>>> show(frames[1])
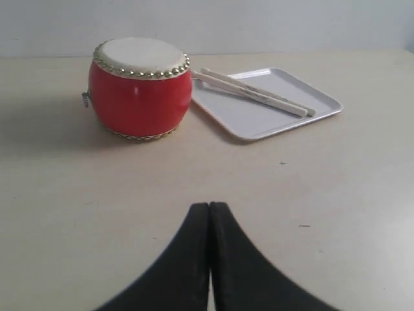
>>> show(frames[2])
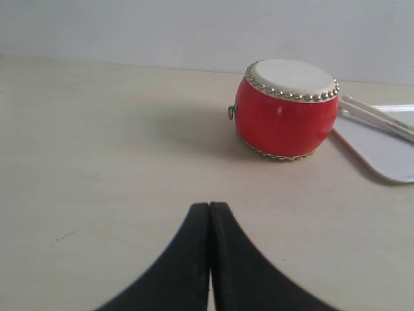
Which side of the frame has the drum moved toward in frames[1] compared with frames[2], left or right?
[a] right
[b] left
[b]
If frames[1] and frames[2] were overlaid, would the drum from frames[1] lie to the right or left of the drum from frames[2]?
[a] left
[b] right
[a]
